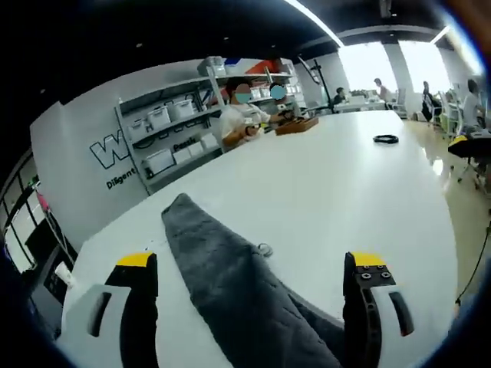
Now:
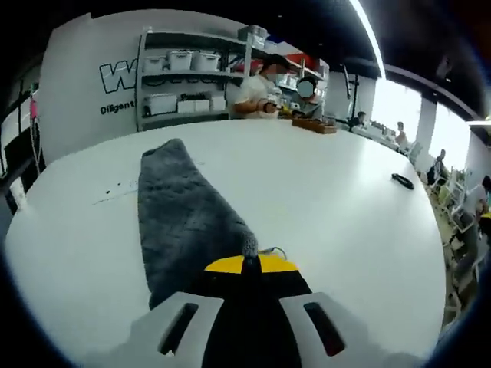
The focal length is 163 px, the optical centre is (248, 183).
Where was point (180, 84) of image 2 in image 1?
[168, 137]
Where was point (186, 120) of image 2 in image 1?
[186, 169]
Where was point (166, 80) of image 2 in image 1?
[155, 138]
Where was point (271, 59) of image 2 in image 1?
[234, 82]
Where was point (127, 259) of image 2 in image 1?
[173, 282]
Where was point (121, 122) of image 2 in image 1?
[130, 189]
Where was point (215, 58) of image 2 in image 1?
[188, 103]
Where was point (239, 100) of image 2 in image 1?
[224, 134]
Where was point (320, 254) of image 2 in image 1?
[299, 238]
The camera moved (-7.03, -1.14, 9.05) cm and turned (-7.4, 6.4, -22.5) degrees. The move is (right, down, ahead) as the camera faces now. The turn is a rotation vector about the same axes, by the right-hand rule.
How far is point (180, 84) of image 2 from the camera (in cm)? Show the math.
In image 1: (168, 137)
Lens distortion: too large to triangulate
Depth by eye: about 202.9 cm
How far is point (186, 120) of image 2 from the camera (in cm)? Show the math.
In image 1: (186, 169)
Lens distortion: too large to triangulate
Depth by eye: about 230.7 cm
